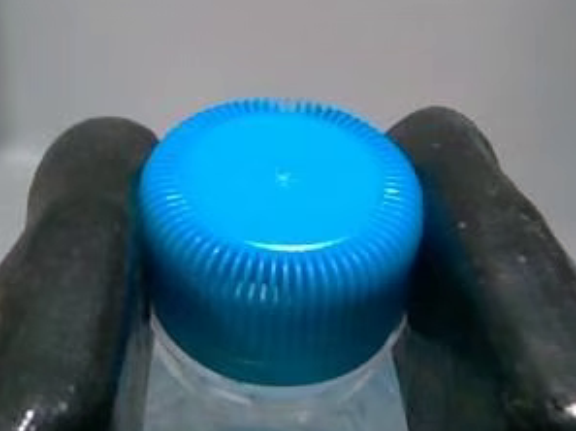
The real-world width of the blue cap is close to 0.026 m.
